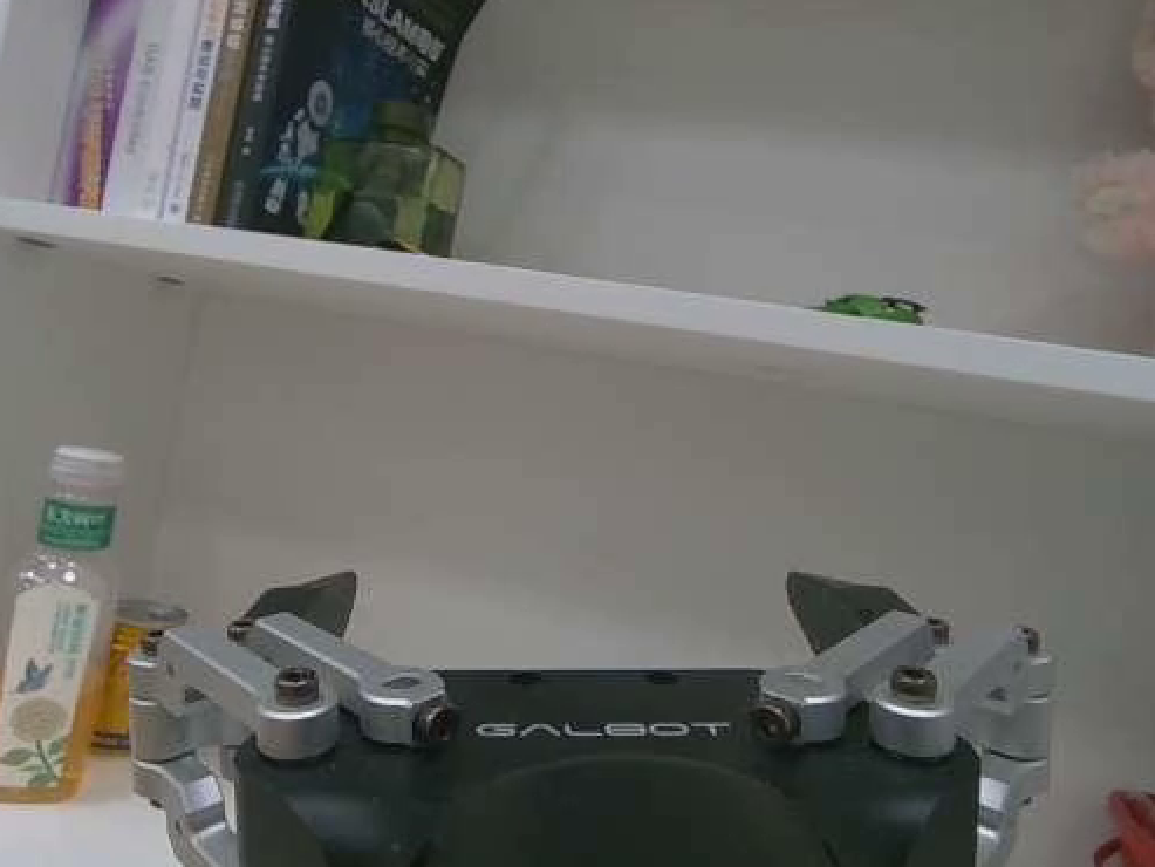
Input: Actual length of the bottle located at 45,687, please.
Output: About 20.3 centimeters
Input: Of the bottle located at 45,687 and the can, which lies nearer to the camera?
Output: The bottle
